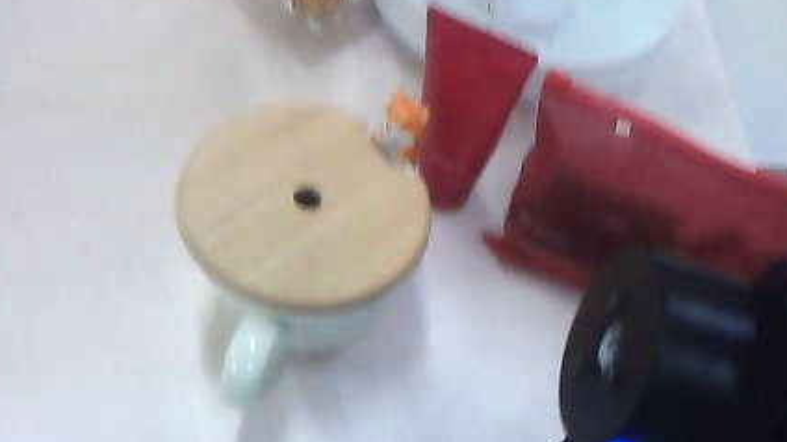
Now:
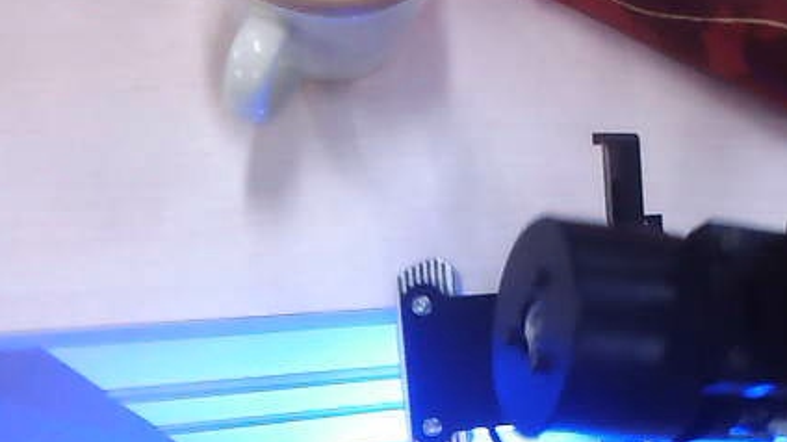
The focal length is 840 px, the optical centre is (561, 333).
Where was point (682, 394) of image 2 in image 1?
moved
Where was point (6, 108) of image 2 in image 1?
[16, 403]
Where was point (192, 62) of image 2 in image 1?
[191, 347]
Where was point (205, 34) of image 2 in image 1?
[204, 320]
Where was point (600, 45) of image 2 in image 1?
[563, 302]
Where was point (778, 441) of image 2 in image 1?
moved
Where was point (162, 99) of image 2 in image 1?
[162, 383]
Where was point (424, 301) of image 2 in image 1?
moved
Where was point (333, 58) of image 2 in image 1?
[321, 340]
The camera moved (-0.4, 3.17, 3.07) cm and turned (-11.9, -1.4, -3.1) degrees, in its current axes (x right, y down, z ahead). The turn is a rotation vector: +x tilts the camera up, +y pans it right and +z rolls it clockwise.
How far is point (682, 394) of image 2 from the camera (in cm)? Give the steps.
Match in image 1: it moved, so can't triangulate
Depth by eye: about 20.5 cm
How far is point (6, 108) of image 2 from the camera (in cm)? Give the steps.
Match in image 1: (16, 403)
Lens distortion: small
Without the rotation = (16, 403) rotated by (11.9, 1.4, 3.1) degrees = (42, 199)
Disparity in y = 199 - 108 = 91 px
Pixels from centre = 199 - 333 = -134 px
Depth = (focal length * move down - pixels from centre * move ahead) / disparity = (840 * 3.17 - (-134) * 3.07) / 91 = (2662.8 - (-411.38)) / 91 = 3074.18 / 91 = 33.8 cm
